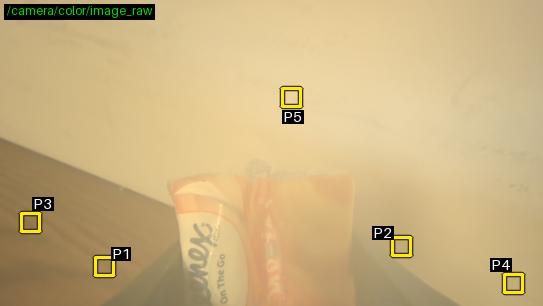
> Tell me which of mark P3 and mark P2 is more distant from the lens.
mark P3
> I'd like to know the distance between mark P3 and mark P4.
about 0.341 m
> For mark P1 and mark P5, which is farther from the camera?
mark P1
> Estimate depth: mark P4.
about 0.167 m
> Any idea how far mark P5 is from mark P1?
about 0.187 m
